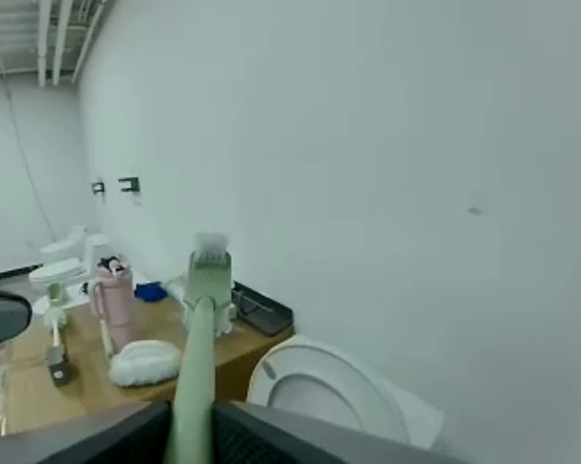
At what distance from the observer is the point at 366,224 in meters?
0.627

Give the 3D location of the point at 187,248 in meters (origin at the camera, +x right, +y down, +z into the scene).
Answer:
(-0.468, 0.068, 1.193)

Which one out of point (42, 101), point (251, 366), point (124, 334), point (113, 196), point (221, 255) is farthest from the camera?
point (42, 101)

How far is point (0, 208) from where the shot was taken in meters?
2.183

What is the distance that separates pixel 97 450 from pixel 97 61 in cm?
302.9

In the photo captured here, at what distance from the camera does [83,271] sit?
67.46 inches

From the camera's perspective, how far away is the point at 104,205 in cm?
234.9

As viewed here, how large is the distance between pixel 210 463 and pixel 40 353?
81.2 cm

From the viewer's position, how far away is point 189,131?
3.489 feet

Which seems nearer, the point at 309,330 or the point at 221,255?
the point at 221,255

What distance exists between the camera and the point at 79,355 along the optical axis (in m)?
0.524

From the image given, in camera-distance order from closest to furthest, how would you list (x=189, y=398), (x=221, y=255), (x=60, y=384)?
(x=189, y=398), (x=221, y=255), (x=60, y=384)

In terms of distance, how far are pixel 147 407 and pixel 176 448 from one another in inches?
0.76

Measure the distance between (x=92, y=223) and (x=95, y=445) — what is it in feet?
13.132

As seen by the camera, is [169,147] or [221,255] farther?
[169,147]

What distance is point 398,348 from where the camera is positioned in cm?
59.0

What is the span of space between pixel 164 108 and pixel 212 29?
1.601 feet

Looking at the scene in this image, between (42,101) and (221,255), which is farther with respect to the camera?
(42,101)

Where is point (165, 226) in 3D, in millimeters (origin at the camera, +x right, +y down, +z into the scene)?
(-644, -42, 1331)

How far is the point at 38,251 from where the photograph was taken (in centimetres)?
255.0

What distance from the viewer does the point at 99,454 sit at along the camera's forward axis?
0.044 meters

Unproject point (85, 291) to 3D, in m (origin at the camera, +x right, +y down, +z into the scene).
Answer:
(-1.109, 0.310, 1.172)

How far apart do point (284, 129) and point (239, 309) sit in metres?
0.552
